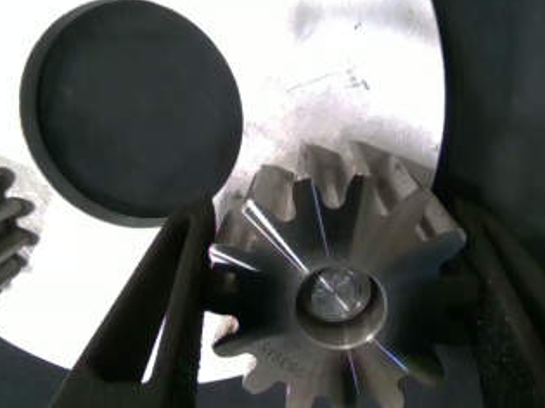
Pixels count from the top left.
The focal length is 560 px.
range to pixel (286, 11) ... 11.6 centimeters
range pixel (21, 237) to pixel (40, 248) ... 0.5 centimeters
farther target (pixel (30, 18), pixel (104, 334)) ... Pixel (30, 18)
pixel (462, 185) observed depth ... 13.2 centimeters
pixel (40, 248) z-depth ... 13.6 centimeters
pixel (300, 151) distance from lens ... 12.0 centimeters
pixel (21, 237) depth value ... 13.4 centimeters
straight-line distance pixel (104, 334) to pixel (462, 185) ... 8.9 centimeters
